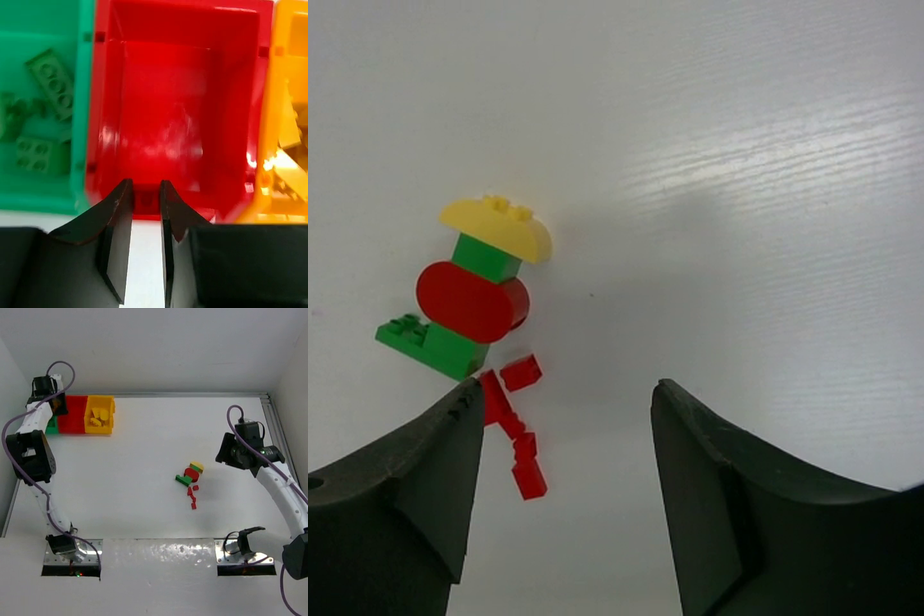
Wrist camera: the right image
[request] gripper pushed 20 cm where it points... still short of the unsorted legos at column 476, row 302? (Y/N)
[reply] N
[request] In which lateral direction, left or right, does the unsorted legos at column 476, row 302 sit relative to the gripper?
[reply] Confirmed: left.
